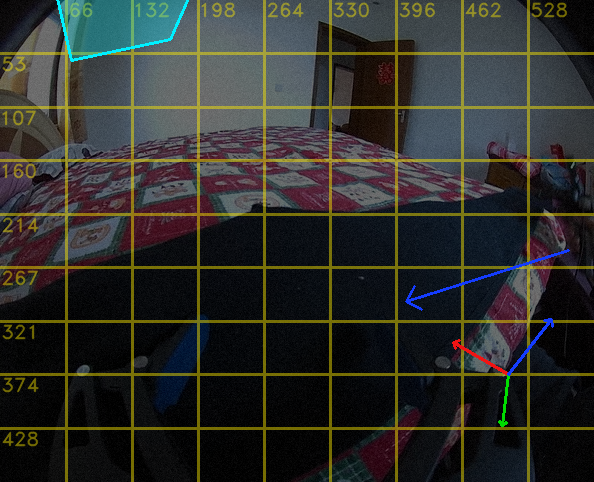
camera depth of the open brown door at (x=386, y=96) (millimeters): 2147
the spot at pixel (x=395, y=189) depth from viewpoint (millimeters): 345
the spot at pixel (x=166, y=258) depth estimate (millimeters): 137
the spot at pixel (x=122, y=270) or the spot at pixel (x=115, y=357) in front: spot at pixel (x=115, y=357)
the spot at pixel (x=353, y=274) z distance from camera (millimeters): 153
